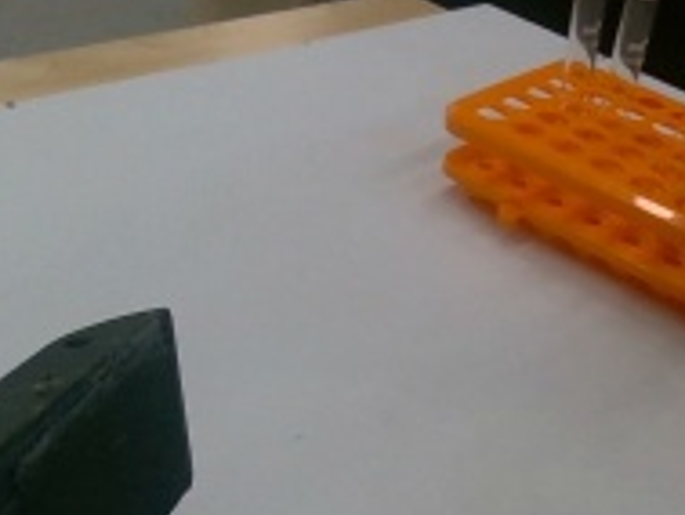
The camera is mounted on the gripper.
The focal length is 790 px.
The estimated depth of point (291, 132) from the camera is 46.6 cm.
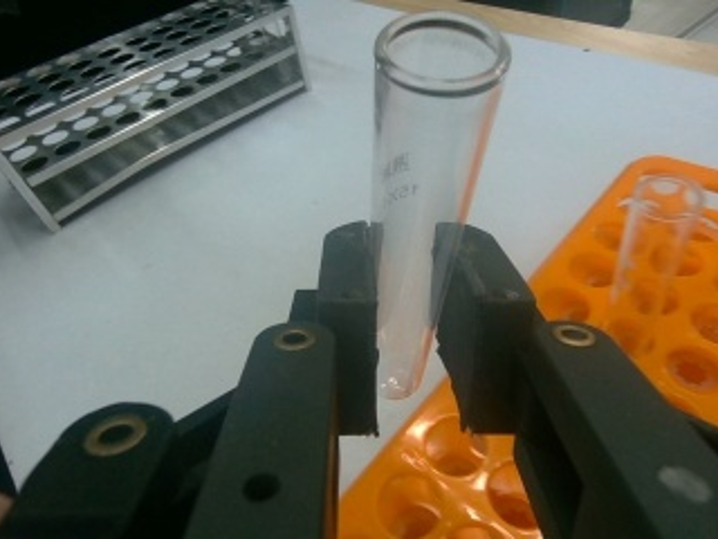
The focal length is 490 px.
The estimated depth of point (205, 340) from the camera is 25.8 cm.
